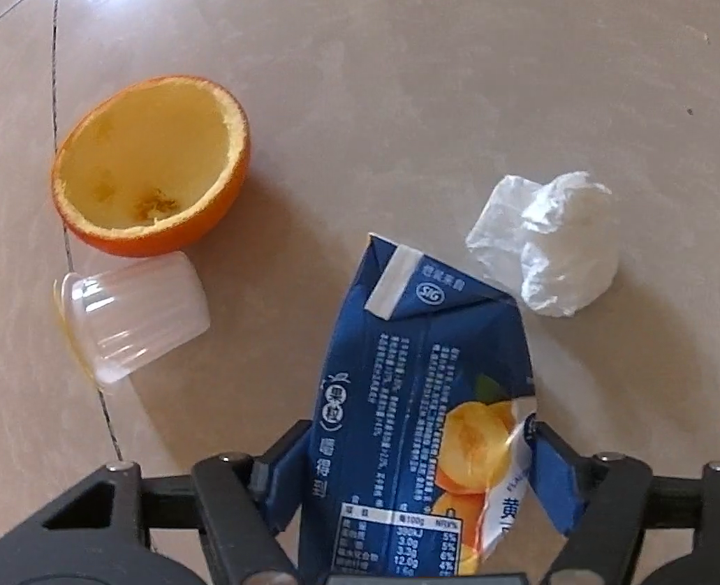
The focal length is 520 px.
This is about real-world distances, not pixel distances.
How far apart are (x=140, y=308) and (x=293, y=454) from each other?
0.275 ft

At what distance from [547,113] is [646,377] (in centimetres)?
10.6

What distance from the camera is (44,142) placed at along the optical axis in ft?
0.749

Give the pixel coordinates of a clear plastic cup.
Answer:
[133, 321]

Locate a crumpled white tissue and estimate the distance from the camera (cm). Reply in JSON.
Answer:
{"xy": [552, 244], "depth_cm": 15.5}

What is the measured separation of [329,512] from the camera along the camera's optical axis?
12.0cm

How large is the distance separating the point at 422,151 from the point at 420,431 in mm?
108

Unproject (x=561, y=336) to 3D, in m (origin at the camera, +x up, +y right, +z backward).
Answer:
(-0.015, 0.067, -0.166)

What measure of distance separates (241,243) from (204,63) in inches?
3.82

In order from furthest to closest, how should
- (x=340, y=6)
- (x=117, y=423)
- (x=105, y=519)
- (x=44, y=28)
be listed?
1. (x=44, y=28)
2. (x=340, y=6)
3. (x=117, y=423)
4. (x=105, y=519)

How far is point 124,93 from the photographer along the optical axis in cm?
17.8

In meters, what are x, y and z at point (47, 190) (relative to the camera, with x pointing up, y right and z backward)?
(0.051, -0.153, -0.219)

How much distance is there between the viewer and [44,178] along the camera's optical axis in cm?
22.2

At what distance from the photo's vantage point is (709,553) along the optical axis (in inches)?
2.19

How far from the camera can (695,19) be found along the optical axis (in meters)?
0.189

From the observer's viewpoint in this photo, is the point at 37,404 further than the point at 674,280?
Yes

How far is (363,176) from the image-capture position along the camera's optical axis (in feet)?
0.627

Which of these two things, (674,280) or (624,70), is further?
(624,70)

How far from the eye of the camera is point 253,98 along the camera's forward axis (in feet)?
0.688

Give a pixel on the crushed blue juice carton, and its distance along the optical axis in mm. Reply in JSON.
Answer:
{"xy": [422, 391], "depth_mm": 130}
